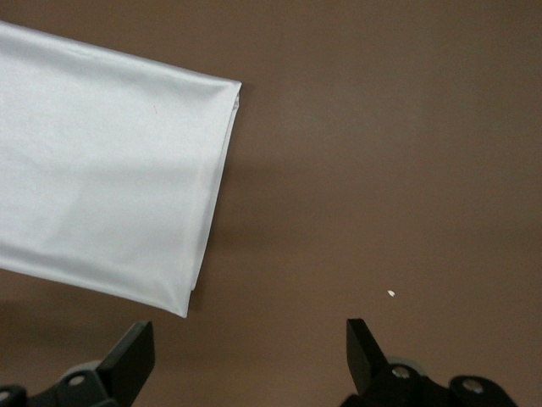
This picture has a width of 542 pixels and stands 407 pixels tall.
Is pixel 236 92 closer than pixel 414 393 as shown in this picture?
No

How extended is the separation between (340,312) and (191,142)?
341 millimetres

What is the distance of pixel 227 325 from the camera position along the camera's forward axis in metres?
0.52

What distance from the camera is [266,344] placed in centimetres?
52.1

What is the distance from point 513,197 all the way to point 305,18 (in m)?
0.39

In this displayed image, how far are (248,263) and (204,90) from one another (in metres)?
0.26

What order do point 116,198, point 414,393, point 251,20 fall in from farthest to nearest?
point 116,198, point 251,20, point 414,393

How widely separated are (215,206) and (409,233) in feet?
0.95

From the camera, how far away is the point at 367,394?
9.1 centimetres

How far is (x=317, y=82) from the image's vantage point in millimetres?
452

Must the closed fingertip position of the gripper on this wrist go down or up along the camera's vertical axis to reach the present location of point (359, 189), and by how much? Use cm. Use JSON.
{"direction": "up", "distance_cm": 8.2}

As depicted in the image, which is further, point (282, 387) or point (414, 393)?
point (282, 387)

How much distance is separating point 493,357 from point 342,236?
31.8 centimetres

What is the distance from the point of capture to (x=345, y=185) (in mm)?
476

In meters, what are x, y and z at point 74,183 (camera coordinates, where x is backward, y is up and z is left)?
(-0.476, 0.031, 0.290)

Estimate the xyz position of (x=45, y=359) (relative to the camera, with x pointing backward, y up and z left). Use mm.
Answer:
(-530, -252, 372)

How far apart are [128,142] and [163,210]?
0.359 ft

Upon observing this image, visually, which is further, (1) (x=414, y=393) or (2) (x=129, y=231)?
(2) (x=129, y=231)

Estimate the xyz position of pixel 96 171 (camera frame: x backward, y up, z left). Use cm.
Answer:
(-47.2, 4.8, 25.6)

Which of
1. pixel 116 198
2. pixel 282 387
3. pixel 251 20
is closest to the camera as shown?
pixel 251 20

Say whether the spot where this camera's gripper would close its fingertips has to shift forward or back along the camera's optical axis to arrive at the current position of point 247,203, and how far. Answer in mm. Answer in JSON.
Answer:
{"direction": "forward", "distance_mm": 318}

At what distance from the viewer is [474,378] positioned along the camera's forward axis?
0.321 ft

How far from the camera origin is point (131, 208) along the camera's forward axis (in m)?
0.48

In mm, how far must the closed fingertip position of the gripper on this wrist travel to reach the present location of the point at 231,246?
334

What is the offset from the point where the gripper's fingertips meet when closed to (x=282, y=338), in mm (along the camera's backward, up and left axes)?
(-355, -152, -26)

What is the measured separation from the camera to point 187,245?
48.7cm

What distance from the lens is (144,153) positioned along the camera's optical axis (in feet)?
1.53
